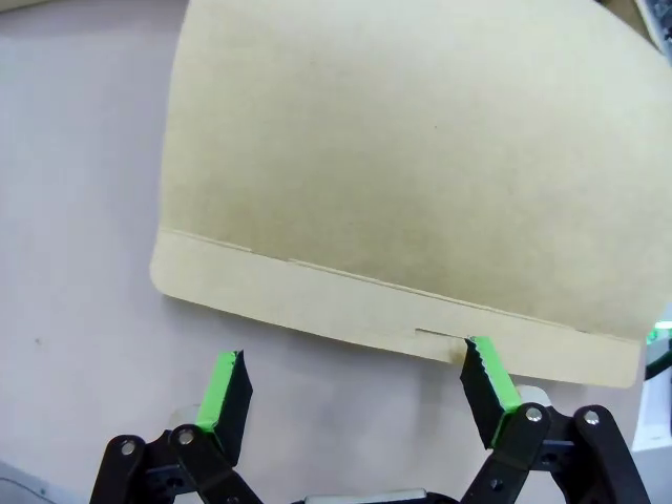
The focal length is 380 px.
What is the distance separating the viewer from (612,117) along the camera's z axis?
0.376 feet

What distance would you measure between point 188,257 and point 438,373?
13.2cm

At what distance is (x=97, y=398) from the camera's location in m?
0.150

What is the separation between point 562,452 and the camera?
8.2 centimetres

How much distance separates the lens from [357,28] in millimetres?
110

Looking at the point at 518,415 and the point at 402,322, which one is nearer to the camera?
the point at 518,415

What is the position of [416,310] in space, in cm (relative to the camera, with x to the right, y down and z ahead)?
(3.3, 2.1, 15.1)

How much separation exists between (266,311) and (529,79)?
13.2cm

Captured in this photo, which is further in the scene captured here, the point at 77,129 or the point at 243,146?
the point at 77,129

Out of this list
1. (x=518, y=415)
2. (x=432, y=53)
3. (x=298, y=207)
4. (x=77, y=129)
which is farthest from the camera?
(x=77, y=129)

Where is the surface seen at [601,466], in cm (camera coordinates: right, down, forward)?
(6.4, 5.0, 6.5)

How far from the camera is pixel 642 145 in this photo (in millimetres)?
118

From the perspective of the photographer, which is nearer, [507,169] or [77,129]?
[507,169]

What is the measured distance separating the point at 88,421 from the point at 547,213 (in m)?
0.228

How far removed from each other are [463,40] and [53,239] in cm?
20.4

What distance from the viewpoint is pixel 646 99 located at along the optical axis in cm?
10.9

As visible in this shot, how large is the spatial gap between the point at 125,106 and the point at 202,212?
0.311ft

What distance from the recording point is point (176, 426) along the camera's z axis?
0.096 meters

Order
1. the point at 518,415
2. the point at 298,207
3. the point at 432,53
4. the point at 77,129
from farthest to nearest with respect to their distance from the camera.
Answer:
the point at 77,129 → the point at 298,207 → the point at 432,53 → the point at 518,415

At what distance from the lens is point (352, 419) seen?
0.563ft

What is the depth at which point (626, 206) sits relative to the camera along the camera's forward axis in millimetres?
130

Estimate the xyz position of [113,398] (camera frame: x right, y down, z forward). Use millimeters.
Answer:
(-106, 67, 152)

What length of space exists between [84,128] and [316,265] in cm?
15.0
